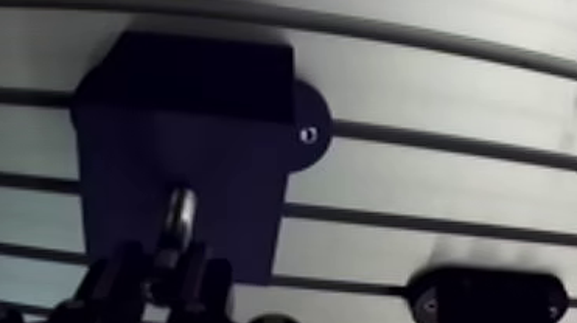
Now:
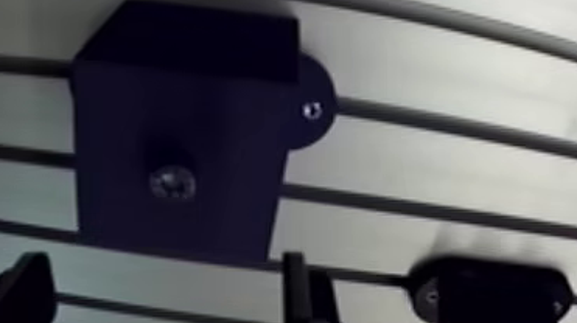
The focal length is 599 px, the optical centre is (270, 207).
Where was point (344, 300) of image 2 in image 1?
[344, 311]
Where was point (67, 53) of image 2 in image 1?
[68, 84]
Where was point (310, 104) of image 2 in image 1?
[306, 129]
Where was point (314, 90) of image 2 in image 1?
[310, 116]
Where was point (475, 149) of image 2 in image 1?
[469, 165]
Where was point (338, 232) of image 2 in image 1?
[337, 247]
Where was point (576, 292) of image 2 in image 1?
[571, 296]
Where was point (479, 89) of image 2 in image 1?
[472, 107]
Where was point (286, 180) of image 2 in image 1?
[287, 200]
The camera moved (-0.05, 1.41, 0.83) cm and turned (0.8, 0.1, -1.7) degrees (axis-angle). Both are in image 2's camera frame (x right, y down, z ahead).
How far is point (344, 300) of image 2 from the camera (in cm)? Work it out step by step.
In image 1: (344, 311)
Lens distortion: small
Without the rotation = (344, 311) rotated by (-0.8, -0.1, 1.7) degrees = (340, 322)
Parallax in y = 322 − 300 = 22 px
Pixels from centre = 322 − 207 = 115 px
Depth = (focal length × move down − pixels from centre × move ahead) ÷ parallax = (599 × 1.41 − 115 × 0.83) ÷ 22 = (844.59 − 95.45) ÷ 22 = 749.14 ÷ 22 = 34.1 cm
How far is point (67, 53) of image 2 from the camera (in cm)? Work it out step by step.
In image 1: (68, 84)
Lens distortion: too large to triangulate
Depth by eye ≈ 25.2 cm
